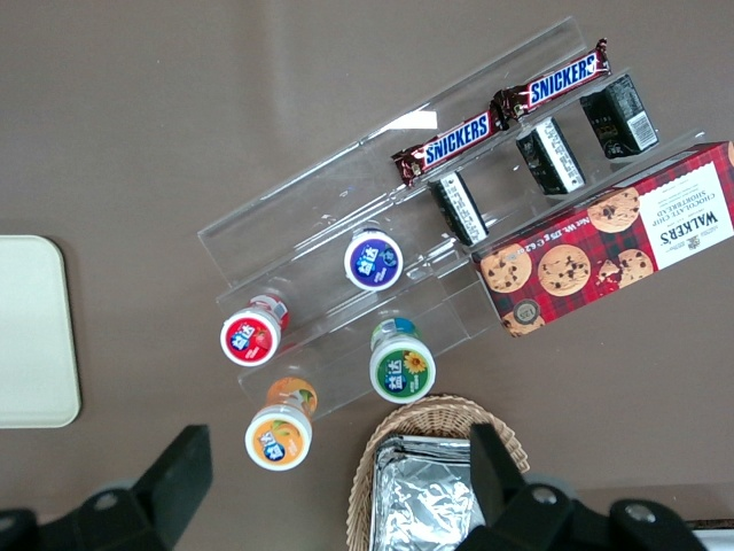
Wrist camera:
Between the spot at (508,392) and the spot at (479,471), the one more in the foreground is the spot at (479,471).
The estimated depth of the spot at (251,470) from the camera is 0.62 m.
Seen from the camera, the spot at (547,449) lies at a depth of 0.63 m.
